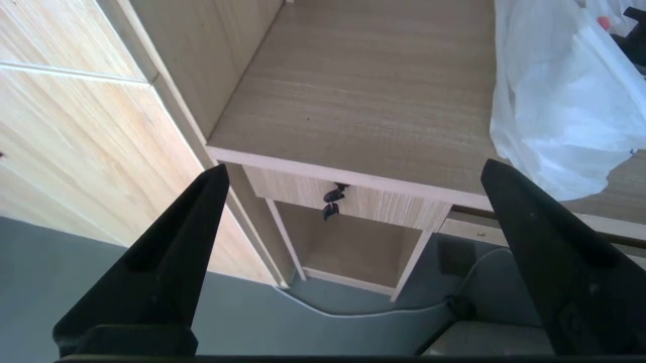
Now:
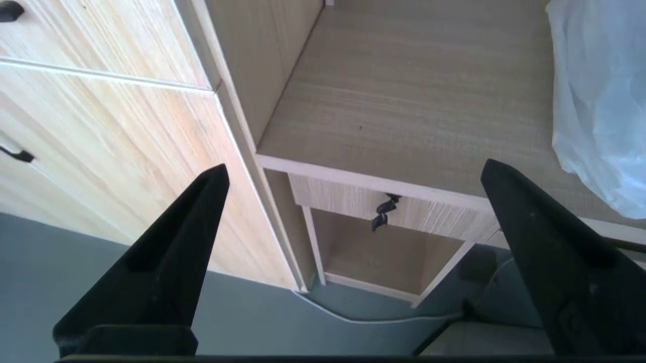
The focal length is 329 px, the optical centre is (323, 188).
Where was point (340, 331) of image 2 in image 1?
[320, 325]
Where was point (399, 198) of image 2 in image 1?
[346, 186]
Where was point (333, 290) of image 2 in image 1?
[314, 286]
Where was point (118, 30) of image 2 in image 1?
[50, 25]
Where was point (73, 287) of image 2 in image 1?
[58, 286]
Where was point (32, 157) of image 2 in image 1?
[1, 155]
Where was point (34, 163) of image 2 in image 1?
[4, 161]
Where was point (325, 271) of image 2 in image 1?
[303, 266]
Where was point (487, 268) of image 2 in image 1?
[467, 262]
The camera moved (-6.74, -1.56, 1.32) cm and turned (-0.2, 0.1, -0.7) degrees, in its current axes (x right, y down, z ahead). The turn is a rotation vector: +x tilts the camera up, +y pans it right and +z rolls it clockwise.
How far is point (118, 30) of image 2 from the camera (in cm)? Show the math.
In image 1: (50, 25)
Lens distortion: small
Corrected for the turn = (50, 25) rotated by (0.2, -0.1, 0.7) degrees = (51, 20)
Shift in x = 51 − 118 = -67 px
Pixels from centre = 51 − 323 = -272 px
Depth = (focal length × move right − pixels from centre × move ahead) / shift = (329 × (-6.74) − (-272) × 1.32) / (-67) = (-2217.46 − (-359.04)) / (-67) = -1858.42 / (-67) = 27.7 cm
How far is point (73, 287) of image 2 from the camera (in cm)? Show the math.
In image 1: (58, 286)
Lens distortion: small
Corrected for the turn = (58, 286) rotated by (0.2, -0.1, 0.7) degrees = (56, 282)
Shift in x = 56 − 73 = -17 px
Pixels from centre = 56 − 323 = -267 px
Depth = (focal length × move right − pixels from centre × move ahead) / shift = (329 × (-6.74) − (-267) × 1.32) / (-17) = (-2217.46 − (-352.44)) / (-17) = -1865.02 / (-17) = 109.7 cm
